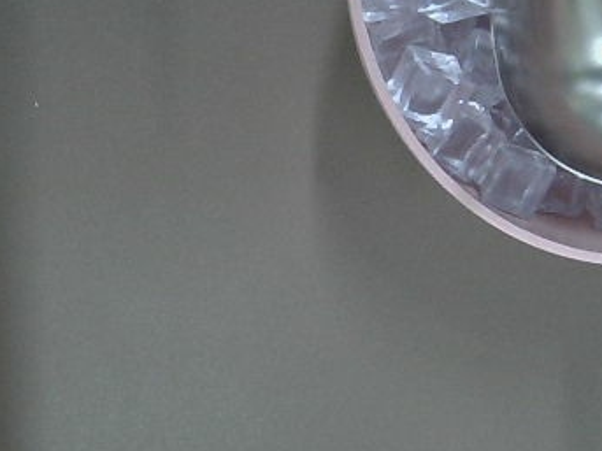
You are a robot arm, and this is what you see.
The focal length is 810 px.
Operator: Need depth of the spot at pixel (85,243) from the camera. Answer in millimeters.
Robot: It's roughly 335 mm from the lens.
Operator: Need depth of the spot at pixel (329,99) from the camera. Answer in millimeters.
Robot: It's roughly 342 mm from the lens.
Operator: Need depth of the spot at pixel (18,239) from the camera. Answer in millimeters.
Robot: It's roughly 332 mm from the lens.
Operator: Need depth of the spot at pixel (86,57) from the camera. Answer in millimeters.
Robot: It's roughly 328 mm from the lens.
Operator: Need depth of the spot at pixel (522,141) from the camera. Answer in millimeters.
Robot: It's roughly 285 mm from the lens.
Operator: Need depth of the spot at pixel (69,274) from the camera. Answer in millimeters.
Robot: It's roughly 336 mm from the lens.
